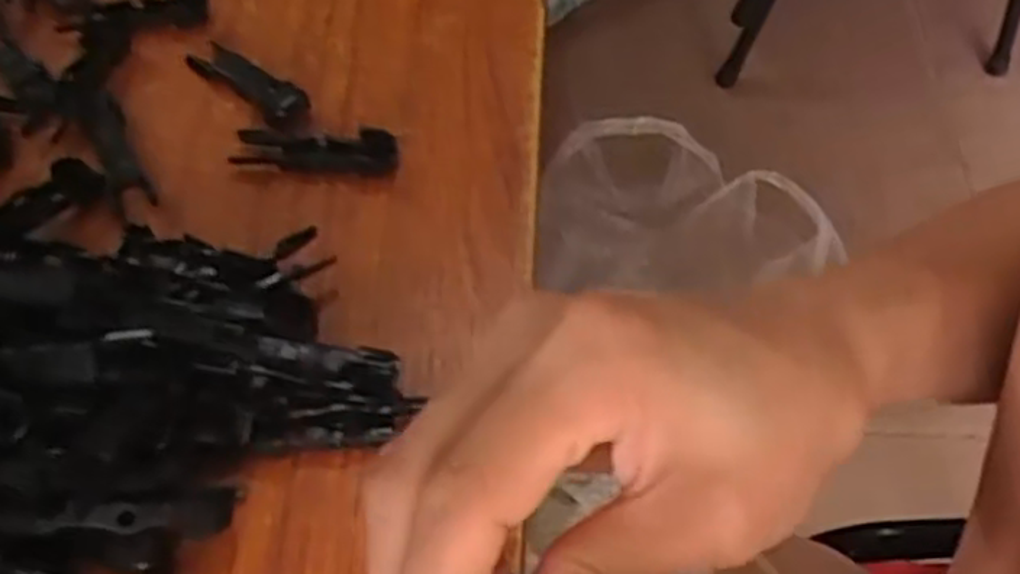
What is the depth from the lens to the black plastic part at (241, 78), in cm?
35.8
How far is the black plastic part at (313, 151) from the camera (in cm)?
33.7
